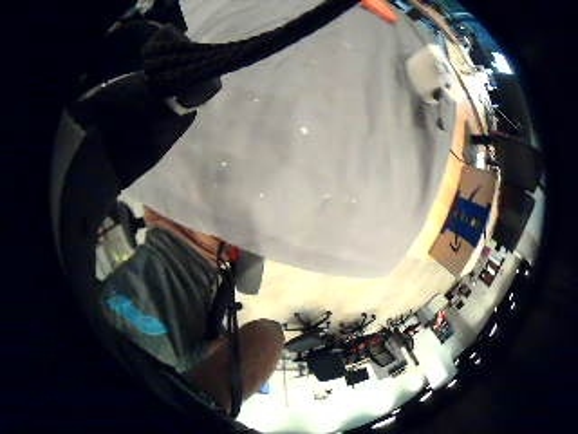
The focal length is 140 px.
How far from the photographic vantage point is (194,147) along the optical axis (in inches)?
7.38

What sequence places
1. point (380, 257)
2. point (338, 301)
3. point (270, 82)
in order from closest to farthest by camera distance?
point (270, 82) < point (380, 257) < point (338, 301)

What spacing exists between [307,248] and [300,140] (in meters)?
0.20

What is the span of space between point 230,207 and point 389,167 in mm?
300

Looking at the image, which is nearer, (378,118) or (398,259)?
(378,118)

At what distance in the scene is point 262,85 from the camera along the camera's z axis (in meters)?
0.18

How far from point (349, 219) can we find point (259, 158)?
0.636 ft

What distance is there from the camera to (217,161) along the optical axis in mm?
201

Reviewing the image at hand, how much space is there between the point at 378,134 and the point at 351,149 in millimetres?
66

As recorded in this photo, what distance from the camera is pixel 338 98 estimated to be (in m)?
0.19

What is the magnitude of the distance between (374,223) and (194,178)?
0.35 meters

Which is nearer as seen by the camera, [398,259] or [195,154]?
[195,154]

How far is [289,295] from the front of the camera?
108.7 cm

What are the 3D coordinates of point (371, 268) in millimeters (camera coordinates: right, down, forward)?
(200, 179, 298)

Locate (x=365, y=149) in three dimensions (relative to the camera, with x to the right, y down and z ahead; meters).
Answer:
(0.129, -0.085, 0.219)

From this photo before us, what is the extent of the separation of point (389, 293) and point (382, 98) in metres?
2.01

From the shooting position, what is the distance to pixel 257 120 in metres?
0.19

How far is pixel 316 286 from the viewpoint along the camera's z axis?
1086mm

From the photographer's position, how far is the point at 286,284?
104.6 centimetres

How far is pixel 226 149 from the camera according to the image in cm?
19.8

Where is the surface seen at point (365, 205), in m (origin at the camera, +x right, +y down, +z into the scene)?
(0.140, 0.014, 0.245)

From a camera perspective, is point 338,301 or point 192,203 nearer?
point 192,203

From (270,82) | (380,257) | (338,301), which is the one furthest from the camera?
(338,301)
